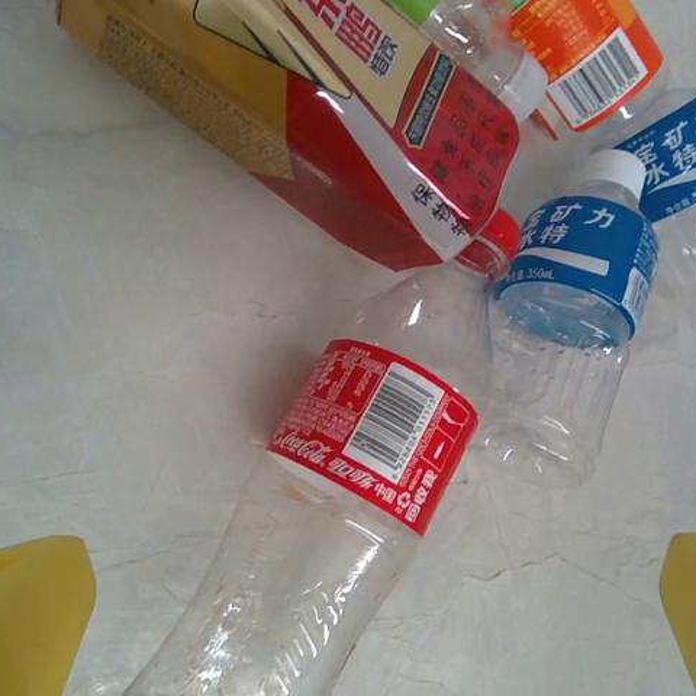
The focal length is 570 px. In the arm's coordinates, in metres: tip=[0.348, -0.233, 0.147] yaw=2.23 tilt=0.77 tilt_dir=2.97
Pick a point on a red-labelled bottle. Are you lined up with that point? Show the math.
Red-labelled bottle: at (351, 479)
Spot straight below the gripper: (160, 466)
Gap right in the image ≈ 0.039 m
Gap up in the image ≈ 0.000 m
Image right, in the arm's axes = (cos(yaw), sin(yaw)) = (cos(2.23), sin(2.23)) = (-0.612, 0.790)
Image up, in the arm's axes = (-sin(yaw), cos(yaw)) = (-0.790, -0.612)
Move = gap right * image right + gap up * image up = 0.039 * (-0.612, 0.790) + 0.000 * (-0.790, -0.612) = (-0.024, 0.031) m
New position = tip + move = (0.348, -0.233) + (-0.024, 0.031) = (0.324, -0.202) m
Distance to move = sqrt((-0.024)^2 + 0.031^2) = 0.039 m
Lined up (within 0.02 m)? 0.039 >= 0.02, so no
